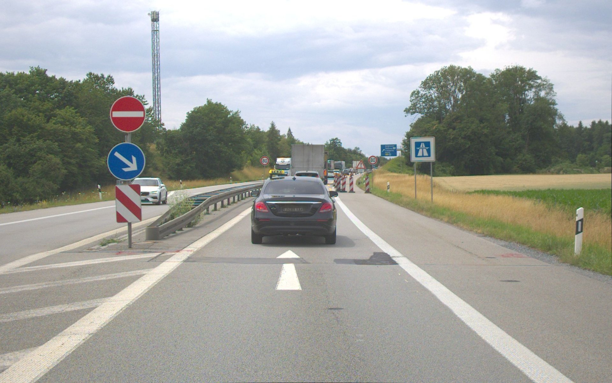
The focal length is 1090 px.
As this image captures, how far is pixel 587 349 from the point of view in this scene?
9.74 m

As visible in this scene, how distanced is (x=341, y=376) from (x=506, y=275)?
923 centimetres

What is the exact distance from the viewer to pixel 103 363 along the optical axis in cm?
874

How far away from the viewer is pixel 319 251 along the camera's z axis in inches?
859

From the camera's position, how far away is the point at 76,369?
27.8ft

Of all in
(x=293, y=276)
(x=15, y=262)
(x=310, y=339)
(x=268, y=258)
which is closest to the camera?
(x=310, y=339)

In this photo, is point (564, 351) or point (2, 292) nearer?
point (564, 351)

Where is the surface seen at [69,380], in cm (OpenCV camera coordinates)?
(-173, 141, 805)

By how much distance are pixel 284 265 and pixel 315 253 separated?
3071mm

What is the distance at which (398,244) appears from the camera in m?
24.6

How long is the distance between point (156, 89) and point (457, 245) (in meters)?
7.53

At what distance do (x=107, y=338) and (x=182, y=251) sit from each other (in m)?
11.3

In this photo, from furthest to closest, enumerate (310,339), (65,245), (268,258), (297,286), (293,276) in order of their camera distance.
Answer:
1. (65,245)
2. (268,258)
3. (293,276)
4. (297,286)
5. (310,339)

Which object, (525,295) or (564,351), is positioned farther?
(525,295)

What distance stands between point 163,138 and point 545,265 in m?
8.00

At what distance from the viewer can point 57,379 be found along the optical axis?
8037 mm

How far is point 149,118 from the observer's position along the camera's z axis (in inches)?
897

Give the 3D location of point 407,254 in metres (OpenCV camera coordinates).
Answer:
(1.99, 1.28, 21.05)

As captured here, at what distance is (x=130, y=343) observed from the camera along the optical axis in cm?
976

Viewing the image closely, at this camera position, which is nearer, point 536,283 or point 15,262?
point 536,283

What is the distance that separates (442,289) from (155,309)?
4.34 metres

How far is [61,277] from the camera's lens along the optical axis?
15795 millimetres

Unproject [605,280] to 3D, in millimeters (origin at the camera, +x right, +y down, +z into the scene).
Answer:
(4597, 1411, 16675)
